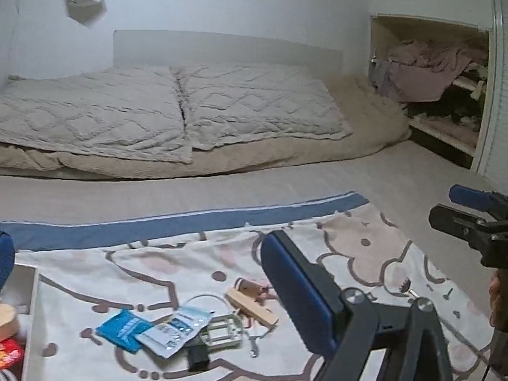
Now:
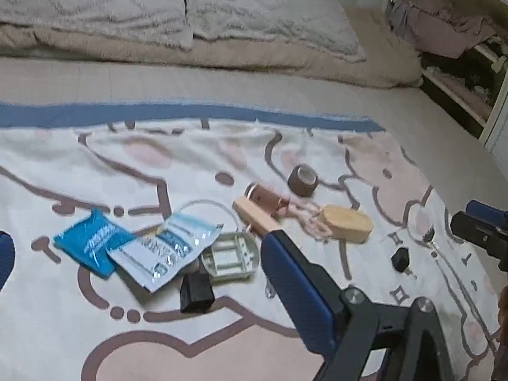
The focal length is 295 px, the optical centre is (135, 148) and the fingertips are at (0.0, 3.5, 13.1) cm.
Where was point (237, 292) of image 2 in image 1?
[229, 355]
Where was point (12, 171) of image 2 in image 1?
[59, 283]
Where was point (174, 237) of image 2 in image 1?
[180, 322]
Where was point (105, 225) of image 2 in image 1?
[131, 318]
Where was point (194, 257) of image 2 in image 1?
[194, 334]
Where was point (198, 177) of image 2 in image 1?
[198, 277]
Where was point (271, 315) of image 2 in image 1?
[254, 369]
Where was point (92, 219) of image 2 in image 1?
[121, 315]
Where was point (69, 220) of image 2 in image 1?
[105, 316]
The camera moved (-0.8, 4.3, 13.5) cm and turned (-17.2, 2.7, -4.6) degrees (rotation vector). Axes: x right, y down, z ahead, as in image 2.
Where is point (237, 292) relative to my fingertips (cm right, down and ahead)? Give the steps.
Match in image 1: (229, 355)
Lens distortion: too large to triangulate
Estimated depth ~ 24.6 cm
Right of the camera ~ 9.8 cm
Down from the camera ~ 13.8 cm
Offset = (right, down, depth) - fingertips = (9.8, 13.8, 24.6) - (0.0, 3.5, 13.1) = (9.8, 10.3, 11.5) cm
Between the fingers? no
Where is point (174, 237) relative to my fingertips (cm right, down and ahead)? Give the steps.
Match in image 1: (180, 322)
Lens distortion: too large to triangulate
Estimated depth ~ 27.0 cm
Right of the camera ~ 3.7 cm
Down from the camera ~ 8.5 cm
Offset = (right, down, depth) - fingertips = (3.7, 8.5, 27.0) - (0.0, 3.5, 13.1) = (3.7, 5.0, 13.9) cm
Between the fingers? no
